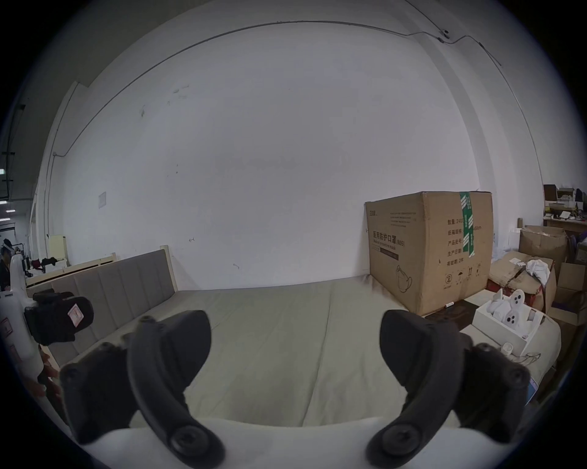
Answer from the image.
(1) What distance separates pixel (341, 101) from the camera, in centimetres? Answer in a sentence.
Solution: Looking through the camera, pixel (341, 101) is about 102.7 cm away.
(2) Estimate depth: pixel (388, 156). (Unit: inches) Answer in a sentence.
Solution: Measured from the camera, pixel (388, 156) is 41.6 in away.
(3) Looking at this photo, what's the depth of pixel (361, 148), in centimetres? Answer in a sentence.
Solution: Pixel (361, 148) appears at a camera distance of 106.3 cm.
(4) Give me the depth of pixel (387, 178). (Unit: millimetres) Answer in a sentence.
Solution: In camera coordinates, pixel (387, 178) has a depth of 1075 mm.
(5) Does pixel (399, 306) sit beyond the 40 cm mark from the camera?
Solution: Yep.
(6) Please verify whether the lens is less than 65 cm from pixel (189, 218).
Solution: Nope.
